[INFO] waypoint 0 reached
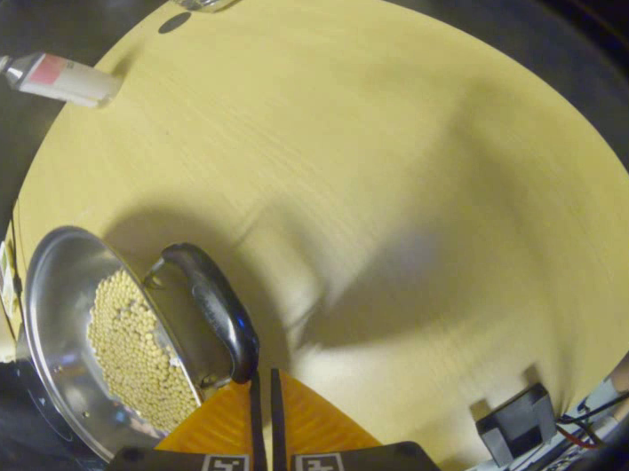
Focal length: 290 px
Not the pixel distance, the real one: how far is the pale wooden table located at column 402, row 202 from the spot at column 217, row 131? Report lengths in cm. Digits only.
15.3
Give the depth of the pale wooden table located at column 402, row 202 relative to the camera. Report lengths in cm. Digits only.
16.7
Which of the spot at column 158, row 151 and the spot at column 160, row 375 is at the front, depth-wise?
spot at column 160, row 375
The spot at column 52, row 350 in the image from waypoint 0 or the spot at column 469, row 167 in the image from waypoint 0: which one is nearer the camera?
spot at column 469, row 167 in the image from waypoint 0
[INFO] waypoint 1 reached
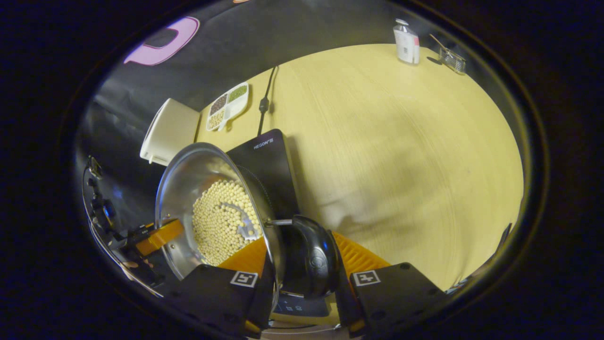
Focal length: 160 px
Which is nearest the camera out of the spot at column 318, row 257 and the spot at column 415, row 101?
spot at column 318, row 257
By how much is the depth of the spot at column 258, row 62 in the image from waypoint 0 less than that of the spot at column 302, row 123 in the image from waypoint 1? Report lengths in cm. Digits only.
5.2
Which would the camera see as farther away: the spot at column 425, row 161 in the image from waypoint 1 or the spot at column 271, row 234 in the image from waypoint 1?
spot at column 425, row 161 in the image from waypoint 1
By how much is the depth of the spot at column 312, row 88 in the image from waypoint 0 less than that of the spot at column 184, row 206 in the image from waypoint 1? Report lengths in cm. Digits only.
3.5
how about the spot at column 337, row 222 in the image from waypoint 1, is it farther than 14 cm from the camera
yes
